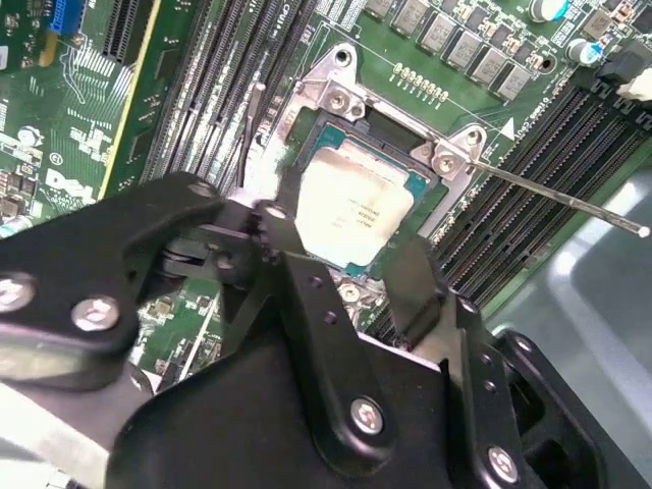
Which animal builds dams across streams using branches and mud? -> The beaver
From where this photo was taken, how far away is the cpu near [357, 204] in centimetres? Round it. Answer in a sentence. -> The cpu near [357, 204] sits about 16cm away.
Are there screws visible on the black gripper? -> Yes, several silver screws can be seen on the gripper.
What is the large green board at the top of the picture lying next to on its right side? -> It is next to a smooth grey surface.
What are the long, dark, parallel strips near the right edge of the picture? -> Memory slots
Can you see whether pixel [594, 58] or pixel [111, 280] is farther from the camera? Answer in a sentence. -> Pixel [594, 58] is more distant.
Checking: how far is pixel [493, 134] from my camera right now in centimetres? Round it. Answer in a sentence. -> I'd say 15cm.
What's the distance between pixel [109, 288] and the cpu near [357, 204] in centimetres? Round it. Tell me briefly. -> Approximately 11cm.
